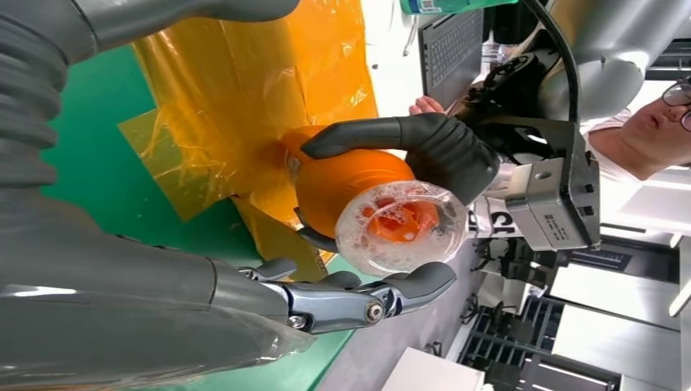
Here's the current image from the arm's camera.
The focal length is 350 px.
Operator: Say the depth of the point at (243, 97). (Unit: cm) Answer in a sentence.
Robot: From the lens, the point at (243, 97) is about 35.5cm away.
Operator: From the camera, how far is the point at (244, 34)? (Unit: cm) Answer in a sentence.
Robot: In this image, the depth of the point at (244, 34) is roughly 33.8cm.
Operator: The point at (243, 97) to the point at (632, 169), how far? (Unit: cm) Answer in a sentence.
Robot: The 3D distance between the point at (243, 97) and the point at (632, 169) comes to 80.9cm.
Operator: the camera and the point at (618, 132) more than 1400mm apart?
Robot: no
